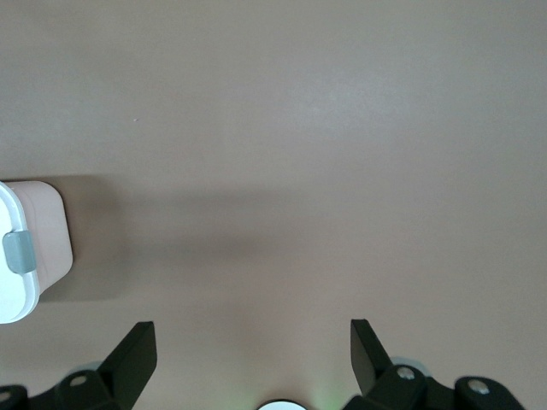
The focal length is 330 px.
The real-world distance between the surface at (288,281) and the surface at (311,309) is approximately 76 millimeters.
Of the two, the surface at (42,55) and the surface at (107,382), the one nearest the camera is the surface at (107,382).
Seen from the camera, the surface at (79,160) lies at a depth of 623 millimeters.
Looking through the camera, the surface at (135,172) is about 623 millimeters away.
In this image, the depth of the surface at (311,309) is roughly 663 millimeters.
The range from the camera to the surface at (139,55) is 580 millimeters.
